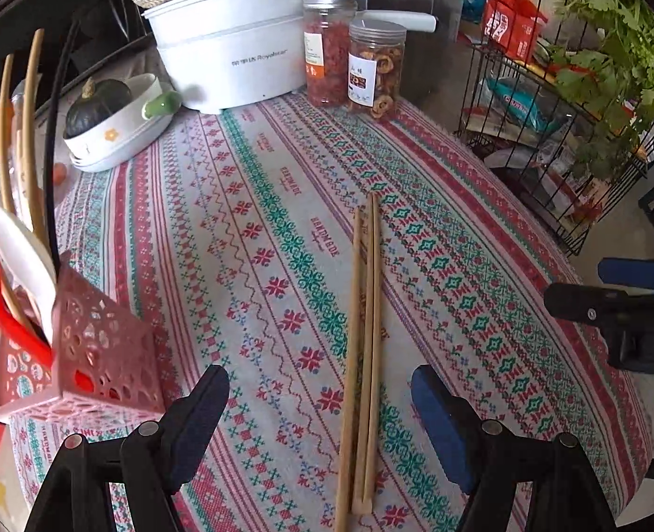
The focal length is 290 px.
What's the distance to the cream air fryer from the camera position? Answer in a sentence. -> I don't see a cream air fryer.
how much behind pixel x=256, y=182 is pixel x=242, y=129
Answer in a sentence. -> The depth gap between pixel x=256, y=182 and the farther pixel x=242, y=129 is 4.9 cm.
16 cm: is the patterned tablecloth located at x=255, y=238 farther than that from the camera? Write 1 for yes and 0 for no. -> 1
